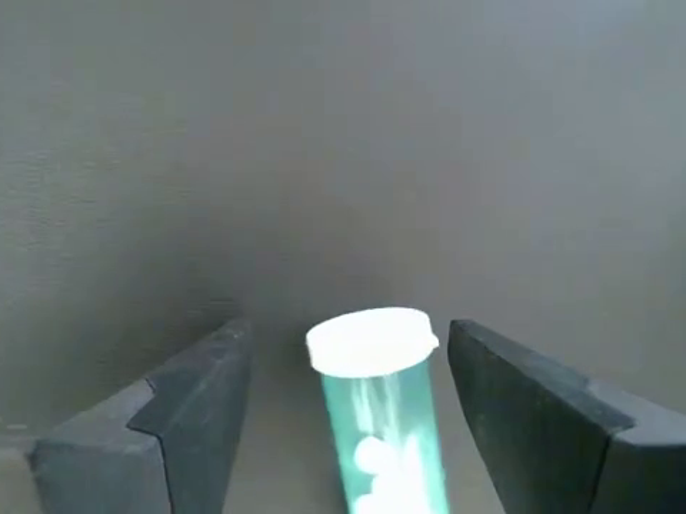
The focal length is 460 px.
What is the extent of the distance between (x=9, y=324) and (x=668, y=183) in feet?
0.628

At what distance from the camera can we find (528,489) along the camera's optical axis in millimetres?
76

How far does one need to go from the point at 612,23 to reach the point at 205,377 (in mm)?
158

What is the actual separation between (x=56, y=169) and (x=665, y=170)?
17.7cm

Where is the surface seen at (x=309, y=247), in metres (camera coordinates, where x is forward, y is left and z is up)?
(0.114, 0.009, 0.002)

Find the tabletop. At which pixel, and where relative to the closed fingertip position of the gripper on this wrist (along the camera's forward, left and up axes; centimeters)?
[272,143], offset (0.1, 1.8, 4.8)

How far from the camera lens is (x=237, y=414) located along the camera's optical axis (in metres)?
0.092

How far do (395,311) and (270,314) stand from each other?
0.030 m

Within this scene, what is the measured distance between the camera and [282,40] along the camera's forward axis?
4.38 inches

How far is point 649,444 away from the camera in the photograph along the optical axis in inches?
2.12

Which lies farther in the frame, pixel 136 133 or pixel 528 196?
pixel 528 196

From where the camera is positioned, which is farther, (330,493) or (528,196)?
(528,196)

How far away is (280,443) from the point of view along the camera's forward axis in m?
0.113

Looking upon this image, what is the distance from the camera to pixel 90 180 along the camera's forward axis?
9.6 centimetres

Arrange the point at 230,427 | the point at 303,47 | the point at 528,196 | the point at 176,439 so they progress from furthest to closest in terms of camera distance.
1. the point at 528,196
2. the point at 303,47
3. the point at 230,427
4. the point at 176,439

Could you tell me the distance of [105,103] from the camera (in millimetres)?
97

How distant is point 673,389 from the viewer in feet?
0.529

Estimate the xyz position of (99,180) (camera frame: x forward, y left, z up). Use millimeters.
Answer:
(97, 53, 17)
